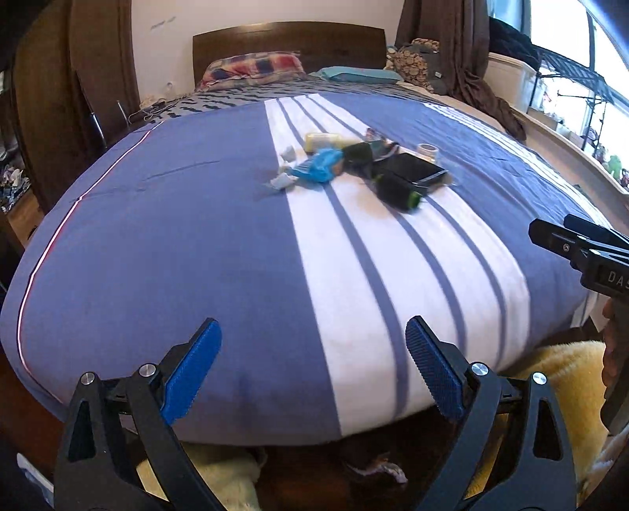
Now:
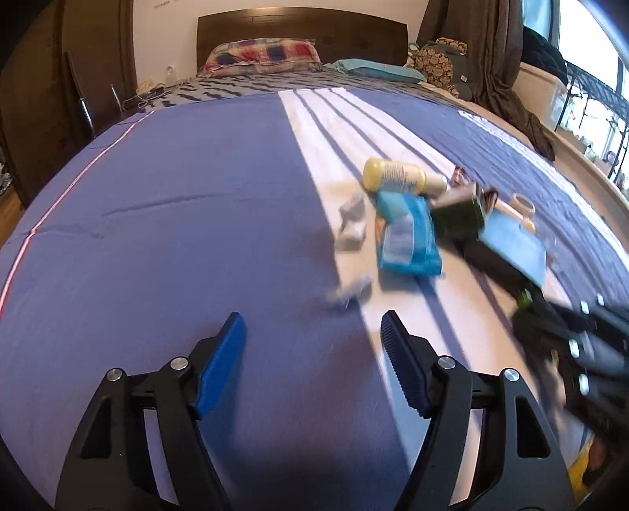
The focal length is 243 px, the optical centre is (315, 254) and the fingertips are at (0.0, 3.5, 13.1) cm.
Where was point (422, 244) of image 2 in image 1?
[315, 164]
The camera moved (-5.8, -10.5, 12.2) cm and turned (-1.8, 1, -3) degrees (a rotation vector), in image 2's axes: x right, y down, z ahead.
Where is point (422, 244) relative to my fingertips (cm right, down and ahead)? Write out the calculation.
Match in image 1: (315, 164)
Lens distortion: small
Without the rotation = (315, 164) rotated by (1.8, -1, 3) degrees = (316, 155)
Parallax in x = 316 - 422 = -106 px
Pixels from centre = 316 - 315 = 1 px
Depth = (focal length · move right - pixels from centre · move ahead) / parallax = (243 · (-5.8) - 1 · 12.2) / (-106) = (-1409.4 - 12.2) / (-106) = -1421.6 / (-106) = 13.4 cm
Right of the camera ≈ 6.3 cm
Down from the camera ≈ -0.6 cm
From the fingertips = (right, down, depth) - fingertips = (6.3, -0.6, 13.4) - (0.0, 3.5, 13.1) = (6.3, -4.1, 0.3) cm
Between the fingers? no
